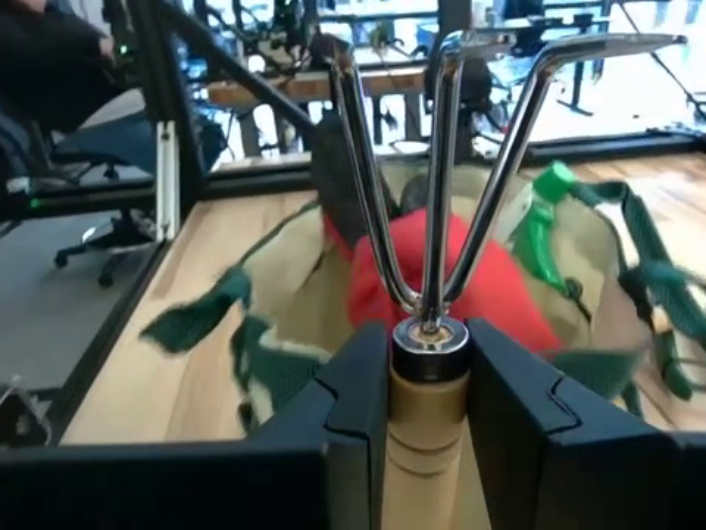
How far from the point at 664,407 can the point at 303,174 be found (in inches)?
19.84

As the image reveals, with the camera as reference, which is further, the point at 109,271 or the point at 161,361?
the point at 109,271

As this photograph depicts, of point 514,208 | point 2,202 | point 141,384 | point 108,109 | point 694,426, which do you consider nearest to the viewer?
point 514,208

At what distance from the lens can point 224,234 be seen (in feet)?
1.822

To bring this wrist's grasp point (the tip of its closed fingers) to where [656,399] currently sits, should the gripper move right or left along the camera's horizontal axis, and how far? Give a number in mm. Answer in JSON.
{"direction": "right", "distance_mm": 168}

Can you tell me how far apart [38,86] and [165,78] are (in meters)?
1.758

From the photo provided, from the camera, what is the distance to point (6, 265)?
8.072 ft

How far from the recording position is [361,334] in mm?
97

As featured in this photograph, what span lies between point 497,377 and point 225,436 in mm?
255

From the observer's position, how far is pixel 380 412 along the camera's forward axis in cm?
7.4

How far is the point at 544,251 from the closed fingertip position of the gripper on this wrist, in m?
0.115

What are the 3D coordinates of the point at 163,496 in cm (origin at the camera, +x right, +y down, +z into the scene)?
(-1.4, 1.7, 3.7)

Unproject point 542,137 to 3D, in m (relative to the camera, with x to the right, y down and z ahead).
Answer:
(0.298, -0.200, 0.732)

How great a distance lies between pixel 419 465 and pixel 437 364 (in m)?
0.025

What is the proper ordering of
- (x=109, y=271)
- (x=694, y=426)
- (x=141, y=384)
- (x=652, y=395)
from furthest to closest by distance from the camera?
(x=109, y=271) > (x=141, y=384) > (x=652, y=395) > (x=694, y=426)

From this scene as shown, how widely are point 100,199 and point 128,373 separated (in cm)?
37.8

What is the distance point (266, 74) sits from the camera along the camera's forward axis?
1624mm

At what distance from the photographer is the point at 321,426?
0.063 metres

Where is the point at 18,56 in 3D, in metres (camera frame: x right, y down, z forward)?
(-1.244, -0.777, 1.858)

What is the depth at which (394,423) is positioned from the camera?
3.73 inches

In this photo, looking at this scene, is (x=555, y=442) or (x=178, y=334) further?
(x=178, y=334)

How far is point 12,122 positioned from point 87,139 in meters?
1.640

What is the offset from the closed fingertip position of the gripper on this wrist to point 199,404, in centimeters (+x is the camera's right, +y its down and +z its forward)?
(-11.8, 7.3, 21.2)

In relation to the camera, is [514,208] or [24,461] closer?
[24,461]

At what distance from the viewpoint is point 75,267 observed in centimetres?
236.7

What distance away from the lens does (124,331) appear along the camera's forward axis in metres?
0.401

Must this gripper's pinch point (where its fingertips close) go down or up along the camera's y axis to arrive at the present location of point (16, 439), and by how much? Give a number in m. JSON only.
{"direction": "down", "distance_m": 0.075}
